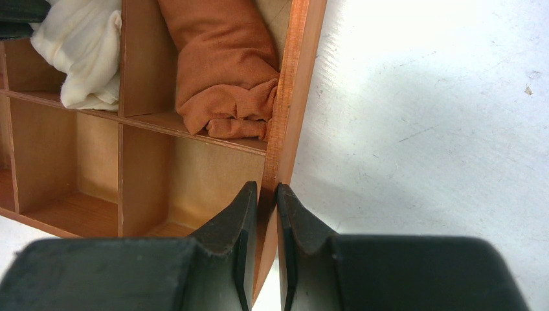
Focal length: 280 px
depth of the point at (215, 36)
(in cm) Roughly is fine. Reply in plain English.

The depth is 13 cm.

Which lies at the greater depth: the point at (538, 102) or the point at (43, 119)? Reply in plain English.

The point at (43, 119) is further away.

Find the depth of the point at (301, 169). (in cm) Roughly is fine. Reply in plain English.

Close to 18 cm.

What's farther from the viewpoint: the point at (151, 210) or the point at (402, 59)? Reply in plain English.

My answer is the point at (151, 210).

How far from the camera would you say the point at (447, 29) is (cm)? Roughly is fine. Reply in plain English.

The point at (447, 29) sits about 14 cm away.

What is the true 3D distance from the point at (215, 36) to the point at (447, 29) (cm)? Roughly is fine. Reply in plain English.

Straight line: 12 cm.

